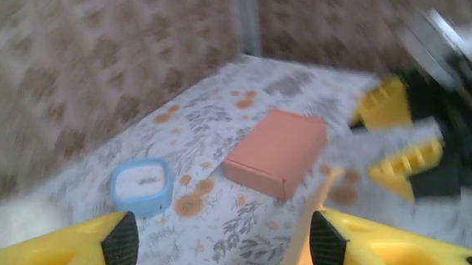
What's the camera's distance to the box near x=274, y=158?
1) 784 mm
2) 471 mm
2)
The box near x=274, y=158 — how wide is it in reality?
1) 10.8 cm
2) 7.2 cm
1)
